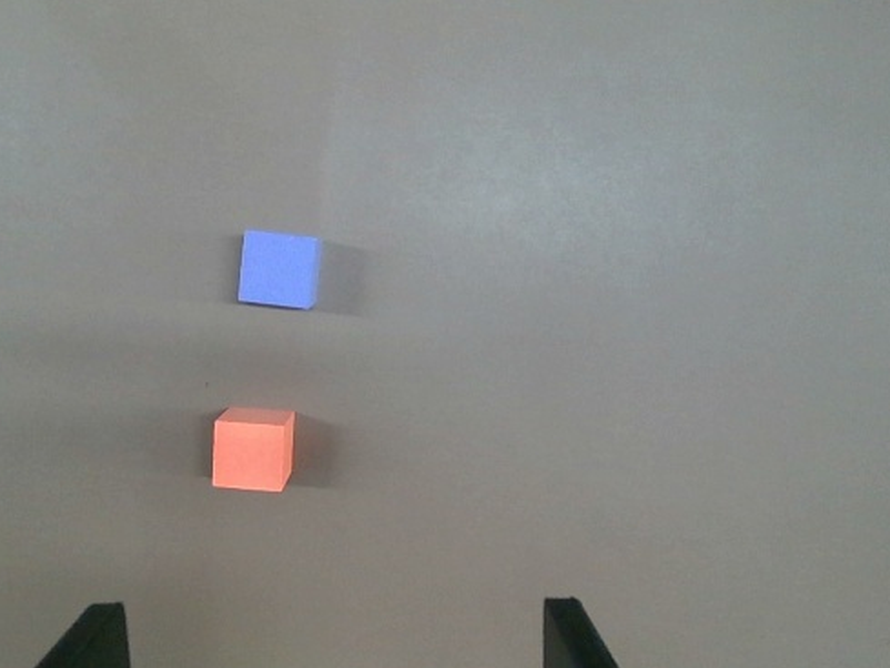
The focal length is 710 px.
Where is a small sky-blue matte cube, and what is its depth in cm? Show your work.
Pixel: (279, 263)
Edge pixels: (240, 265), (316, 273)
Size in the image = √((316 - 240)² + (273 - 265)²) = 76 px
Real size ≈ 6.4 cm
Depth = focal length · real size / size in the image = 710 · 6.4 / 76 = 59.8 cm
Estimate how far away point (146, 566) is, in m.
0.705
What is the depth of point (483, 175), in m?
0.636
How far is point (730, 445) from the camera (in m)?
0.667
